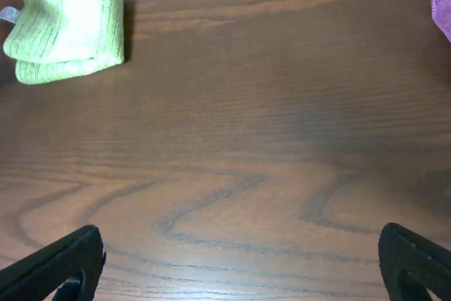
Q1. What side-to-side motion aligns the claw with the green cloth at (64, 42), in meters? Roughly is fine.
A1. 0.21 m to the left

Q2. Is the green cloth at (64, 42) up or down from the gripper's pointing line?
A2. up

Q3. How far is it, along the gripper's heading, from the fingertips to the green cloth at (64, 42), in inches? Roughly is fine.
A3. 11 in

